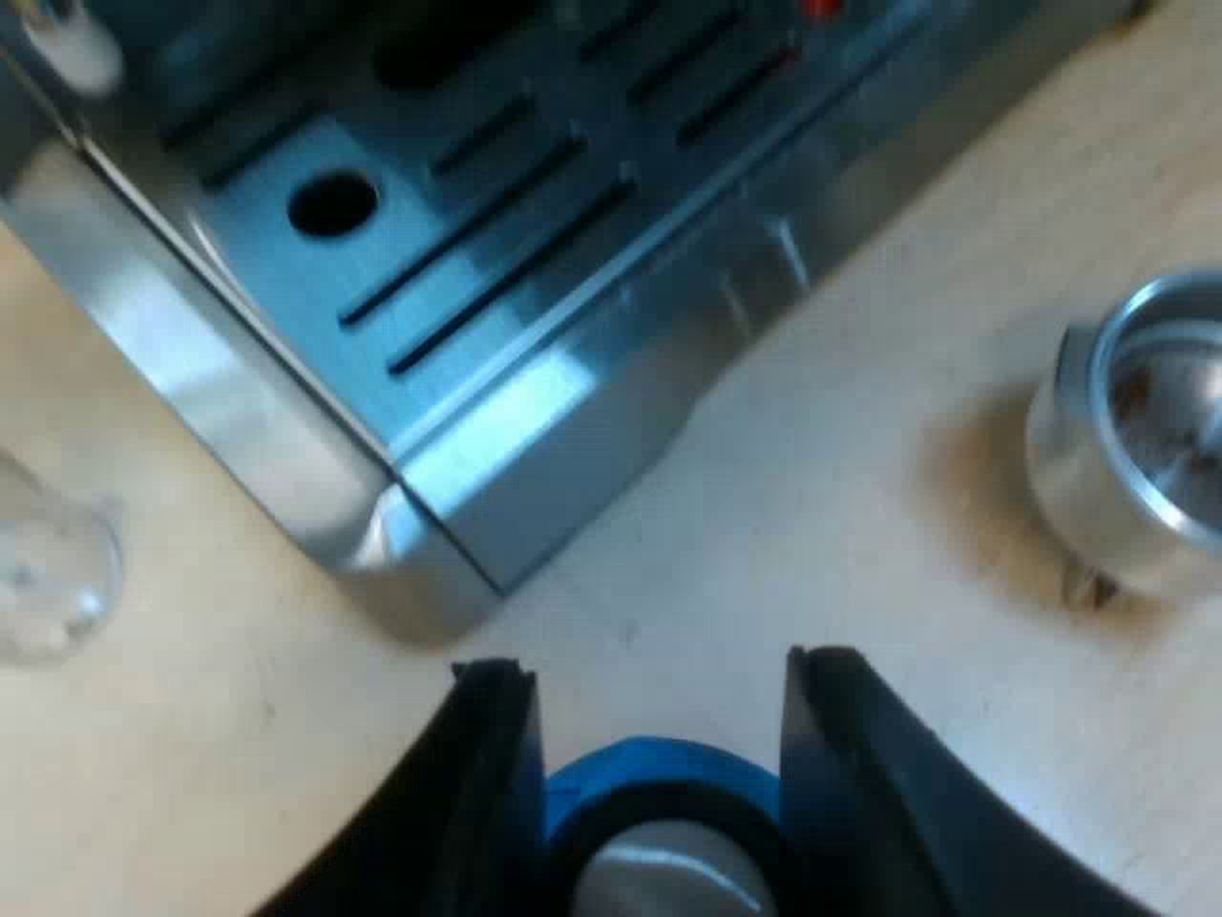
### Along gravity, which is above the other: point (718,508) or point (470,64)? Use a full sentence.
The one that's higher is point (470,64).

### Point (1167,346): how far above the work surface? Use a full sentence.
Relative to the work surface, the height of point (1167,346) is 47 millimetres.

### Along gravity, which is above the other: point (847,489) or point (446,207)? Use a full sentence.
The one that's higher is point (446,207).

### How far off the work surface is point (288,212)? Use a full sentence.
Relative to the work surface, the height of point (288,212) is 55 millimetres.

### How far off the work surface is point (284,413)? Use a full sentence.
Point (284,413) is 54 millimetres above the work surface.

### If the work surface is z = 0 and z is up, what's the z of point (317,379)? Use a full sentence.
Measured up from the work surface, point (317,379) is at 56 millimetres.

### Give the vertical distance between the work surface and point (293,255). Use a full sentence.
Point (293,255) is 56 millimetres above the work surface.

